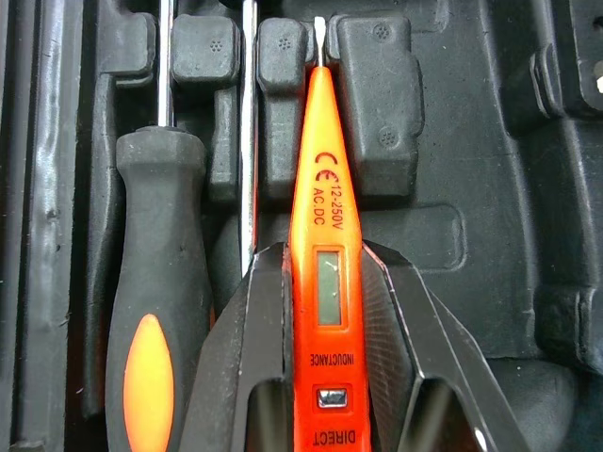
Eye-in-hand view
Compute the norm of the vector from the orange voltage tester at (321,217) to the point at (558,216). 0.066 m
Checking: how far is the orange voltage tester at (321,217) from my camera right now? 0.093 m
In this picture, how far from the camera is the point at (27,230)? 0.092 m
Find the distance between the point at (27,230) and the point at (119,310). 0.032 m
